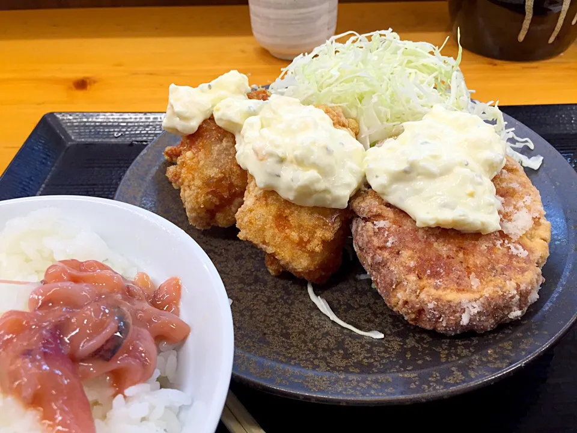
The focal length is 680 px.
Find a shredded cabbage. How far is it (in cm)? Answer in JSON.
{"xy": [387, 84], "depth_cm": 39.8}
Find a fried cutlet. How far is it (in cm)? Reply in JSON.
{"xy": [457, 260], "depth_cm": 31.1}
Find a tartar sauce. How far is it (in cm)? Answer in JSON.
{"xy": [294, 150], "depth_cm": 32.7}
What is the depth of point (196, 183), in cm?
37.1
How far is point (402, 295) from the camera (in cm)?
30.9
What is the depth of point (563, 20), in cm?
52.9
